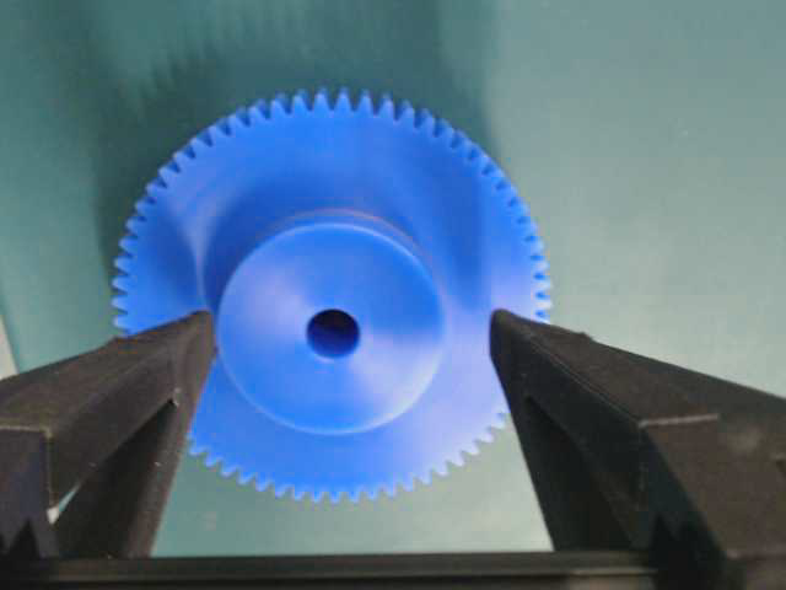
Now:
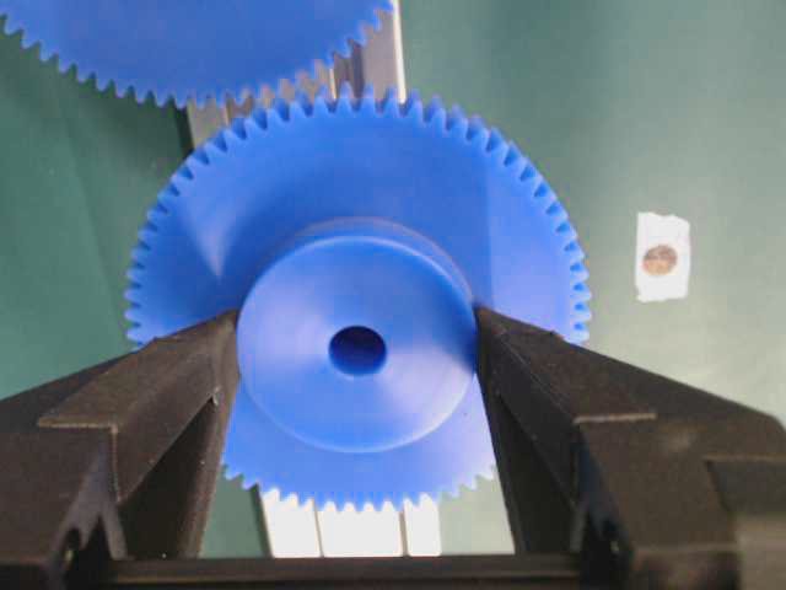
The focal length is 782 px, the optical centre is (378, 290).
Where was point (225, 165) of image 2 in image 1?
moved
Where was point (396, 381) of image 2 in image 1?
moved
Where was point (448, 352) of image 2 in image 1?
moved
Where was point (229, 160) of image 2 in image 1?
moved
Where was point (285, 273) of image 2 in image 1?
moved
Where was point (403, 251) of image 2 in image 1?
moved
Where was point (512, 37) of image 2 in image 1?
out of view
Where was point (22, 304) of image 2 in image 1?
out of view
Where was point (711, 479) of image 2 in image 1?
on the gripper
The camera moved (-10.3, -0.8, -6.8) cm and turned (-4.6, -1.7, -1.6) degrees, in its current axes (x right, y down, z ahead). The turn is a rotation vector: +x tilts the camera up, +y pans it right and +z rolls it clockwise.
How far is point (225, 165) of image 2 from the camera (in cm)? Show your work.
Same point in image 1: it moved, so can't triangulate
Depth by eye ~ 15.5 cm
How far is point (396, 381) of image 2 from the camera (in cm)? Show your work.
Same point in image 1: it moved, so can't triangulate
Depth by eye ~ 15.6 cm
